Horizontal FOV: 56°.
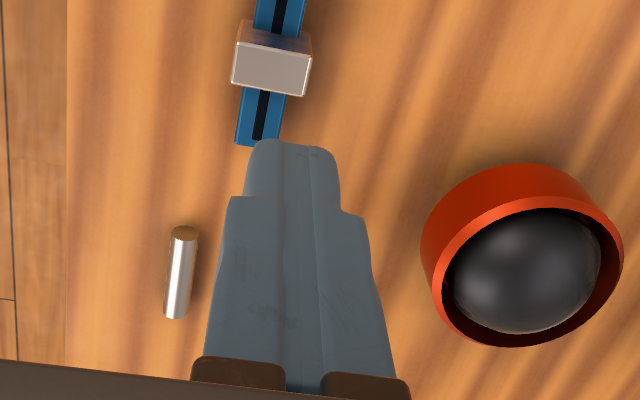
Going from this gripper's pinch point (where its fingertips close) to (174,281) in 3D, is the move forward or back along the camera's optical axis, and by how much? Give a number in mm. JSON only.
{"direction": "forward", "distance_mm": 207}

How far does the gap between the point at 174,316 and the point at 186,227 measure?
0.195 feet

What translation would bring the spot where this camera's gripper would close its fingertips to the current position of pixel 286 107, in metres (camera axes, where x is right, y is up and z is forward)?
(-0.009, 0.047, 0.170)

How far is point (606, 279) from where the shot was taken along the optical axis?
324 mm

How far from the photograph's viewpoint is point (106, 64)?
1.005 feet

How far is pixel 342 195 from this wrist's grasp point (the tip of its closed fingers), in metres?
0.20

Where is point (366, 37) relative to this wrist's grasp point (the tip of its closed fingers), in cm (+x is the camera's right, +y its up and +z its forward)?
(3.2, 8.0, 15.2)

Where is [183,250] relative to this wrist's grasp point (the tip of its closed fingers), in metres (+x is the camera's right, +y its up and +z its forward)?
(-0.070, -0.031, 0.195)

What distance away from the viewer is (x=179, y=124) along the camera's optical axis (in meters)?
0.33

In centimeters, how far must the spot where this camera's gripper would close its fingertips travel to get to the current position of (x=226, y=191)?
20.0

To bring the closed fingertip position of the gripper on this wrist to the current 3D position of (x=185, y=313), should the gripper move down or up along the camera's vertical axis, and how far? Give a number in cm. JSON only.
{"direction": "down", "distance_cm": 7.3}

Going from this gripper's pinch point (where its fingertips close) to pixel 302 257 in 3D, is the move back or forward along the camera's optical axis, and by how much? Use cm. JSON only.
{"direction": "back", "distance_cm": 4.7}

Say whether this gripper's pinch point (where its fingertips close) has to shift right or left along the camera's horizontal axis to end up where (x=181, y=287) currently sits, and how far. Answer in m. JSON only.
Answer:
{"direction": "left", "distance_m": 0.074}

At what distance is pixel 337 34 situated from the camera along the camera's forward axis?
0.30m

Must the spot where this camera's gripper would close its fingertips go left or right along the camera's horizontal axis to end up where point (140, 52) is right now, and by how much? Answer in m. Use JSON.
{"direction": "left", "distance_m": 0.081}

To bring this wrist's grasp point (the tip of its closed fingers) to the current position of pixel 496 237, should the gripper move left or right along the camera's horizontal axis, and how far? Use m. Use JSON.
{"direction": "right", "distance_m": 0.096}

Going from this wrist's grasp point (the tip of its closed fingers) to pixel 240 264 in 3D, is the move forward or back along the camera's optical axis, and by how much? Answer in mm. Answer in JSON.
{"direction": "back", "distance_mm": 53}

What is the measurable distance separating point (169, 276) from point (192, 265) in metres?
0.02

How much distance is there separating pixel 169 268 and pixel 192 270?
13 millimetres

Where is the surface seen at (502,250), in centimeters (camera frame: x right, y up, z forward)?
(8.9, -2.5, 29.6)
